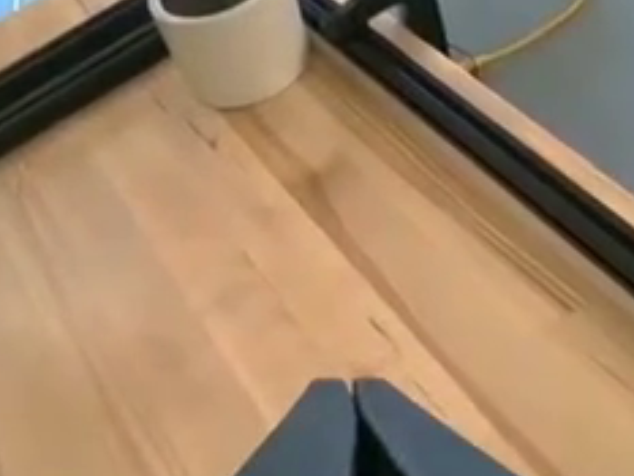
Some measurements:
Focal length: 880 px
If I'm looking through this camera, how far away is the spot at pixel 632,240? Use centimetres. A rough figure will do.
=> Depth: 45 cm.
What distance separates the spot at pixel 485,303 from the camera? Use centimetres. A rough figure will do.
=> Around 47 cm.
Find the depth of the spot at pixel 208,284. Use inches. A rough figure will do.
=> The spot at pixel 208,284 sits about 21 in away.
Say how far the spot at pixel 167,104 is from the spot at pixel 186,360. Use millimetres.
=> About 233 mm, straight-line.
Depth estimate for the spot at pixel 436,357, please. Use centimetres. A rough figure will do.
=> Maybe 45 cm.
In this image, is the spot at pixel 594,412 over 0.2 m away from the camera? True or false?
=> true
